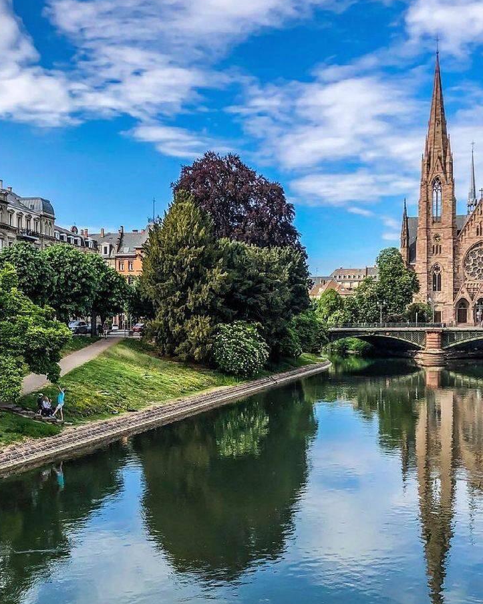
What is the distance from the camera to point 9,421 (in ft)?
112

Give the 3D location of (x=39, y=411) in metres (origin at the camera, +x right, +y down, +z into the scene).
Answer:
(-10.82, 5.90, 36.87)

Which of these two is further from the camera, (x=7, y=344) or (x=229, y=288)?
(x=229, y=288)

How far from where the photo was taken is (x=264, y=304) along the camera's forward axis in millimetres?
65336

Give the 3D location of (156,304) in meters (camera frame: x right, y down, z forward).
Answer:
(-7.66, 0.23, 62.64)

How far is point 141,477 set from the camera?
30791 millimetres

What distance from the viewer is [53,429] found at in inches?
1400

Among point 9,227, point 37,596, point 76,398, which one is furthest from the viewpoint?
point 9,227

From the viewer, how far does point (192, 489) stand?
29.1 m

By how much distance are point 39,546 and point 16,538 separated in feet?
3.81

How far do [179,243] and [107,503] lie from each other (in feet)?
120

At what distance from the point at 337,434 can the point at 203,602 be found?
26485 mm

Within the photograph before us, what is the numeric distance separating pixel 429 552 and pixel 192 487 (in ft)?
37.1

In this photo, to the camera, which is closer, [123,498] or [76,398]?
[123,498]

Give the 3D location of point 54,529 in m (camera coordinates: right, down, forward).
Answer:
(-6.44, 7.83, 23.48)

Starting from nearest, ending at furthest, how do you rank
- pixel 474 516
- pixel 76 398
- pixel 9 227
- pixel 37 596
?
1. pixel 37 596
2. pixel 474 516
3. pixel 76 398
4. pixel 9 227

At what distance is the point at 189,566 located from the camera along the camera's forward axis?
20.1 meters

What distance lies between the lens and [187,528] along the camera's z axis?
2361 cm

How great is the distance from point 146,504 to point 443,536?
36.6 feet

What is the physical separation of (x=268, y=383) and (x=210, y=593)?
164ft

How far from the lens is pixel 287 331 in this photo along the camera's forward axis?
237 ft

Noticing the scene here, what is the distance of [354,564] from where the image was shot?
20.3m

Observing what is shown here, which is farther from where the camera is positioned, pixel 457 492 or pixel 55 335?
pixel 55 335
